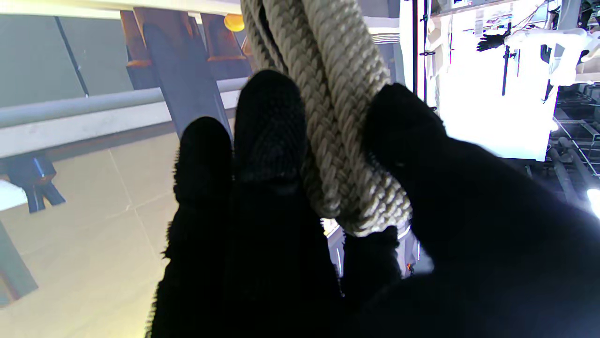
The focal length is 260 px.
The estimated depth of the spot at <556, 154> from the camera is 4.6 meters.
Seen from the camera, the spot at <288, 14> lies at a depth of 0.1 meters.
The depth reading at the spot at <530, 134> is 3.5 meters.
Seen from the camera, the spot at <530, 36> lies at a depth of 1.9 meters.
